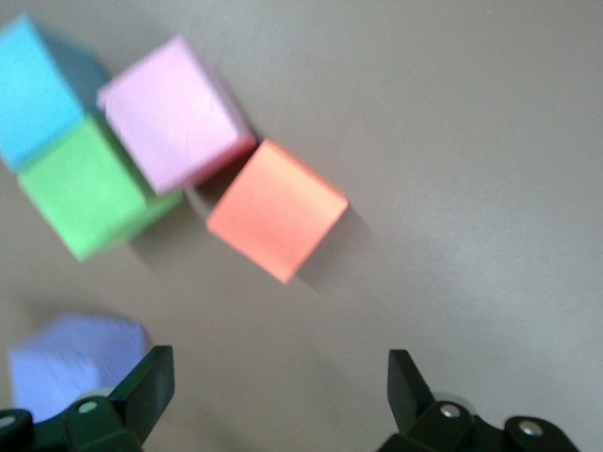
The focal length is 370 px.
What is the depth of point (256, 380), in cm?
30.2
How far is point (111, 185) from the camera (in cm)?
21.6
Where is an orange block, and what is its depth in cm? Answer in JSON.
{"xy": [277, 211], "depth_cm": 21.3}
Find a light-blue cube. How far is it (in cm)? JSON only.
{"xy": [80, 353], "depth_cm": 25.5}
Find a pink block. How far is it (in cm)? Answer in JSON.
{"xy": [179, 124], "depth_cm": 20.7}
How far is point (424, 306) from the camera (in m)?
0.283
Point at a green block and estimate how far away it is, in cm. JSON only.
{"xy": [87, 187], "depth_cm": 21.7}
